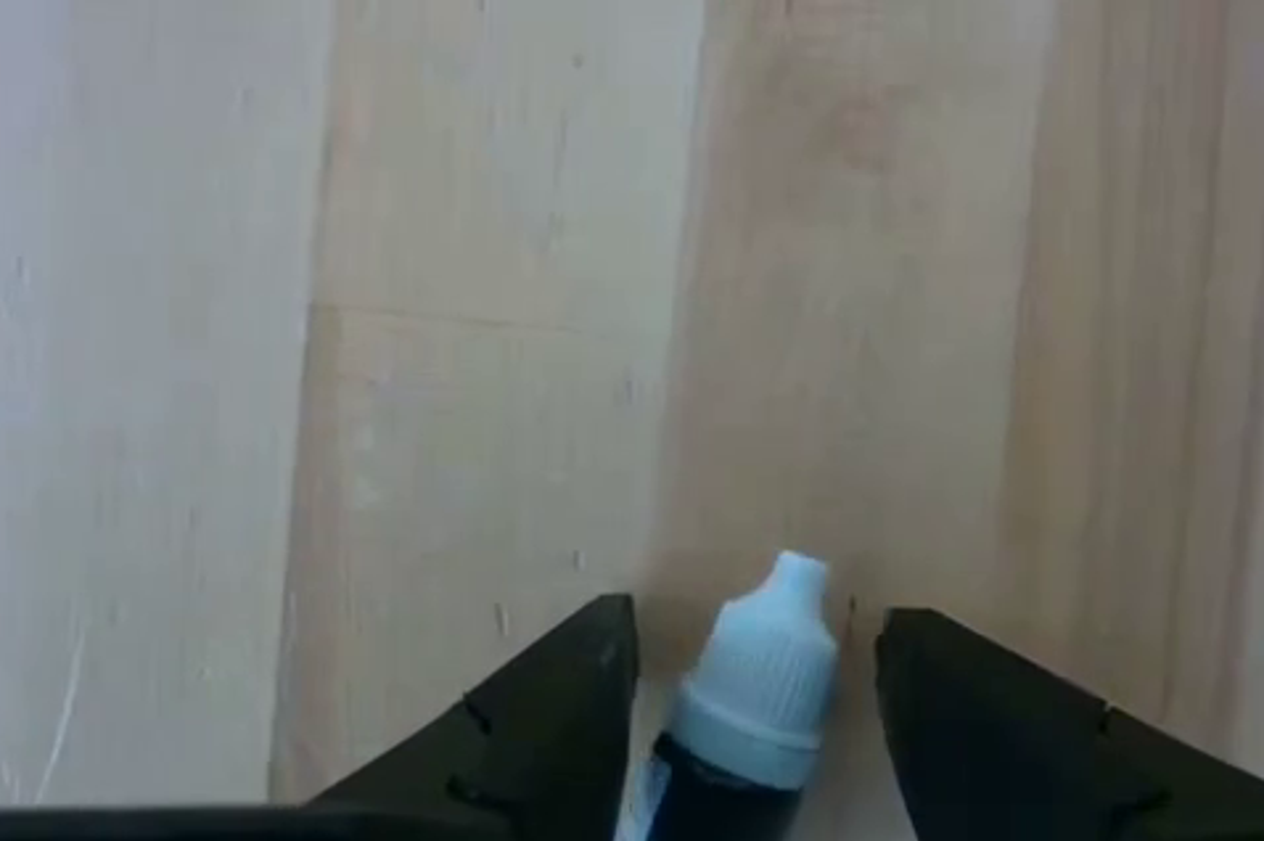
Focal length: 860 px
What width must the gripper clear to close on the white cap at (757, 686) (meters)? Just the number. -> 0.016
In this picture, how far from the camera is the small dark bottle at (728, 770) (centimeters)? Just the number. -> 9.8
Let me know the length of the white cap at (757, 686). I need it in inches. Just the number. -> 1.0
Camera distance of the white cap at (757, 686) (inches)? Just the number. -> 3.9
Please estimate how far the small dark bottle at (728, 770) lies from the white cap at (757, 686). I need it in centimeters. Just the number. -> 1.0
